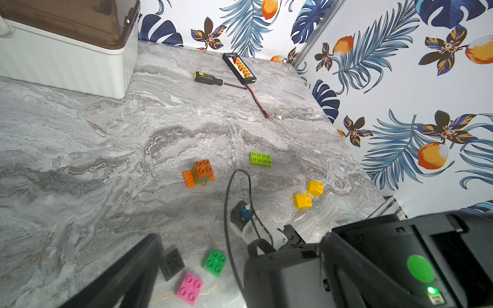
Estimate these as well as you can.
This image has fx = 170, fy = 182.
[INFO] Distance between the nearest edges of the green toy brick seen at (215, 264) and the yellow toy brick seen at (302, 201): 22.6 cm
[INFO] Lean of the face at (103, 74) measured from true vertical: 5°
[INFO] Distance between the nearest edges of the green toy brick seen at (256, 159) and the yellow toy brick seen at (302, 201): 10.0 cm
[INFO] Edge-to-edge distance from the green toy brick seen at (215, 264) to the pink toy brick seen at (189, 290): 1.7 cm
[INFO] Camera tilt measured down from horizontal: 50°
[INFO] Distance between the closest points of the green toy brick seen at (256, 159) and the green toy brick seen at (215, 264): 21.7 cm
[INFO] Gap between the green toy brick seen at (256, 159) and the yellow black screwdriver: 21.2 cm
